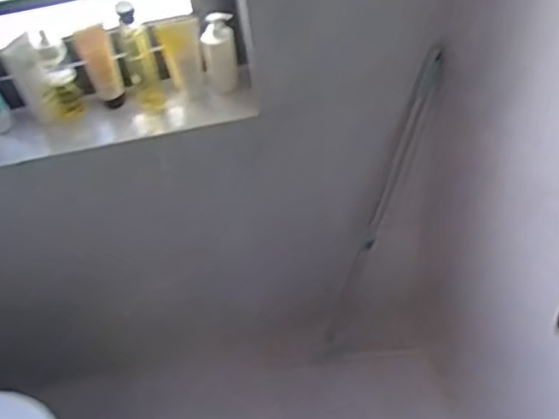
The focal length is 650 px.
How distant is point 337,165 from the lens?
140.7 centimetres

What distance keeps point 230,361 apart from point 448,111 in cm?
83.3

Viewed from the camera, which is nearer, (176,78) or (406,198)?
(176,78)

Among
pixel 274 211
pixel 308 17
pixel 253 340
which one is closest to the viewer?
pixel 308 17

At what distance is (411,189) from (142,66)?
633 mm

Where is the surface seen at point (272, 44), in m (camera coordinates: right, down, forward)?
(-0.012, -0.303, 1.197)

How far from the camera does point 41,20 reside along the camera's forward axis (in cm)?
112.2

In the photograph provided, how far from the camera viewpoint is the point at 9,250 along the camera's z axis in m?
1.424

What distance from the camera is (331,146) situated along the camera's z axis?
4.531 feet

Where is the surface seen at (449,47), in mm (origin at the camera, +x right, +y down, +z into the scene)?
(312, -298, 1196)

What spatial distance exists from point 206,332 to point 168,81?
0.689 m

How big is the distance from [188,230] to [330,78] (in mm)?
504

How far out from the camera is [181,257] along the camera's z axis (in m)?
1.560

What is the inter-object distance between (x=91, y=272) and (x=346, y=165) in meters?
0.662

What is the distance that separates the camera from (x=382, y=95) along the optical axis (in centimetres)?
129.7

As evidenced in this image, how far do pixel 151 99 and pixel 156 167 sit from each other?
0.171 m

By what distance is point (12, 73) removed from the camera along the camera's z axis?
43.93 inches

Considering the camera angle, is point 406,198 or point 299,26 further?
point 406,198

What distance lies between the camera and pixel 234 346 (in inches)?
65.11

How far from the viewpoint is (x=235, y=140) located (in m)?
1.347

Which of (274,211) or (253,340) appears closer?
(274,211)

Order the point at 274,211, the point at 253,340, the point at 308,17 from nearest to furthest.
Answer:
the point at 308,17
the point at 274,211
the point at 253,340

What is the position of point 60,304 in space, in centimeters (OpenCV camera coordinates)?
(-54.2, 23.4, 160.4)
